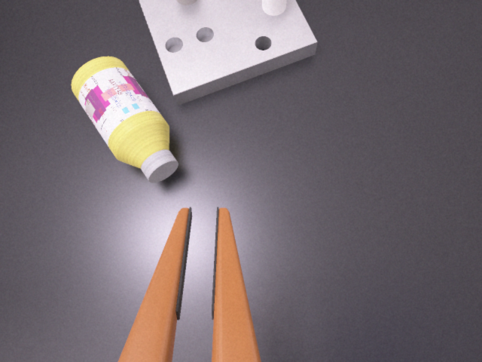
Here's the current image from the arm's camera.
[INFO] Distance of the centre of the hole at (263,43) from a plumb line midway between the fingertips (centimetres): 20.9
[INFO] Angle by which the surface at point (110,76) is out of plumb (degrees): 68
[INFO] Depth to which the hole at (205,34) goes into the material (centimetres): 1.4
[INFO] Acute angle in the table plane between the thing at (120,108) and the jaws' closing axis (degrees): 55
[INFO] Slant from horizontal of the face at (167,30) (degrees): 0
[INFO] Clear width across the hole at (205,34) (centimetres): 1.8
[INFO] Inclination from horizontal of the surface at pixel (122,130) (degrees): 16
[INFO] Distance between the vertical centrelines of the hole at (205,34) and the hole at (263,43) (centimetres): 5.9
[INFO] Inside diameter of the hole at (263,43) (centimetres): 1.6
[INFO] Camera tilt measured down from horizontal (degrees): 73
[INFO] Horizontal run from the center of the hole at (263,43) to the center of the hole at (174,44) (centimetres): 8.9
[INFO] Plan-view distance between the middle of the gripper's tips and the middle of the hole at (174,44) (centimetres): 22.1
